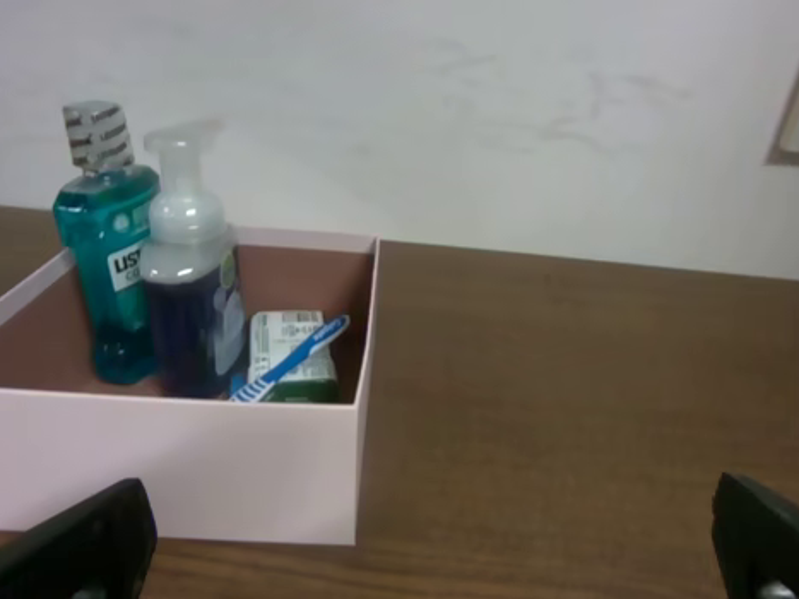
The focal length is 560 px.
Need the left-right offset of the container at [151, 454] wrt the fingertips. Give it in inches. left: 4.7
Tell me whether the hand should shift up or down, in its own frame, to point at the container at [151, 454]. down
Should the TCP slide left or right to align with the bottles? left
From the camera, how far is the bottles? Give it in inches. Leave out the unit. 12.9
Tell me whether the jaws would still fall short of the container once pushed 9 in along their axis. no
